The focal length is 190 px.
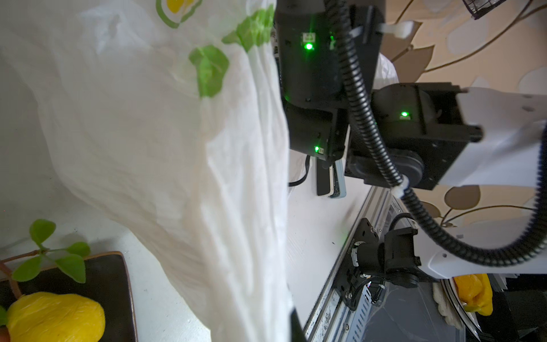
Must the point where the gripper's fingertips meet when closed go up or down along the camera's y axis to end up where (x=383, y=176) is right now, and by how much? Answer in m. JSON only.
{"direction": "up", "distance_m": 0.047}

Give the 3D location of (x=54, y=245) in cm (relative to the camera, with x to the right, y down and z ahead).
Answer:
(-22.5, 7.2, 19.6)

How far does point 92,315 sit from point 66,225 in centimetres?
10.0

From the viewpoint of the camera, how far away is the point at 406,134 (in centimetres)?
13.6

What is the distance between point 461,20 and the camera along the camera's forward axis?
0.389m

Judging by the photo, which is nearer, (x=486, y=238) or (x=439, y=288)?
(x=486, y=238)

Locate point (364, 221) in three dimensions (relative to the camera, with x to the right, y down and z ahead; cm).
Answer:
(23.3, 12.1, 48.8)

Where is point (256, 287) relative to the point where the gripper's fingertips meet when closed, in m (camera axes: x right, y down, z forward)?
(-0.005, -0.011, -0.024)

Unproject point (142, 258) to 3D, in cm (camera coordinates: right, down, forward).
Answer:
(-15.9, 9.9, 23.1)

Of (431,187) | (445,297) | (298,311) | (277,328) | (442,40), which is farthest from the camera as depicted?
(445,297)

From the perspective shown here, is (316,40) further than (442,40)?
No

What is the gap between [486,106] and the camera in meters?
0.138

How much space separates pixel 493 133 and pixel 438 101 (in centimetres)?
4.2

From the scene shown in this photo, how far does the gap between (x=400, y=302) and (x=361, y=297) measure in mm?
159

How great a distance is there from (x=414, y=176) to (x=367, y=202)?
43.8 cm

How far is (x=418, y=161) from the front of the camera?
0.138 metres

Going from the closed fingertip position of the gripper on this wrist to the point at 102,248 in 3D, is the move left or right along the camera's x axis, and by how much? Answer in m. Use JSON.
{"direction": "left", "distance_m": 0.192}

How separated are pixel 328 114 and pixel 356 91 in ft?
0.159

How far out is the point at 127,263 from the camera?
0.732ft

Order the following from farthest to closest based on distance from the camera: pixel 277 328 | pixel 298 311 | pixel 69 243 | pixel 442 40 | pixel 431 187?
pixel 442 40
pixel 298 311
pixel 69 243
pixel 431 187
pixel 277 328

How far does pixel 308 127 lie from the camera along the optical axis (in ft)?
0.552

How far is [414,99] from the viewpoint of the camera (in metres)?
0.154

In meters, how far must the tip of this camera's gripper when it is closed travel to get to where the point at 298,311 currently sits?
0.296

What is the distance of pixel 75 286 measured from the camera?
0.597 feet

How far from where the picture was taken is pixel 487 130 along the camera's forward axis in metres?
0.127

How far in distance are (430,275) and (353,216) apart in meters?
0.195

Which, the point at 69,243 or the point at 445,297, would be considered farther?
the point at 445,297
